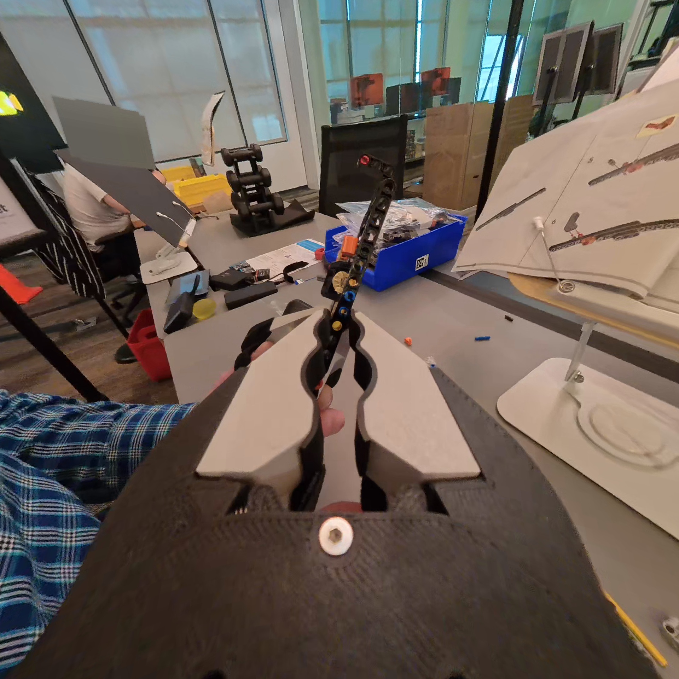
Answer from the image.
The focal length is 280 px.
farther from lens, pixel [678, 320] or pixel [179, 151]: pixel [179, 151]
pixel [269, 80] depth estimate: 4.29 m
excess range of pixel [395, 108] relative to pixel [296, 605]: 4.75 m
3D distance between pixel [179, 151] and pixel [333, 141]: 3.93 m
